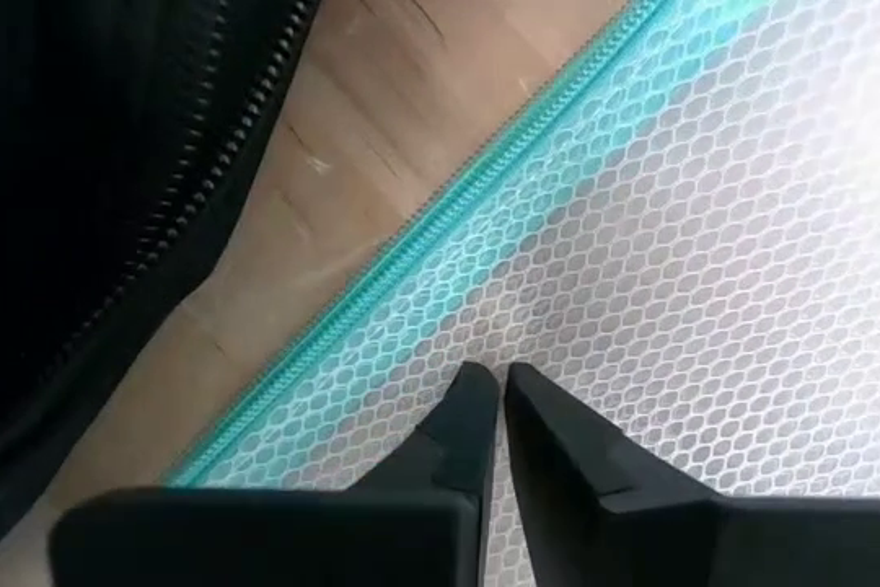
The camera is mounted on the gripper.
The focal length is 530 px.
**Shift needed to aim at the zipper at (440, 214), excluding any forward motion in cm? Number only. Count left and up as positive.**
[1.3, 3.5]

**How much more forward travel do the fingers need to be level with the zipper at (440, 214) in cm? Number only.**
0.8

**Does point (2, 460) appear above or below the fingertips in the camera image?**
below

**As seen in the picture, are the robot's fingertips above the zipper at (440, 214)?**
no

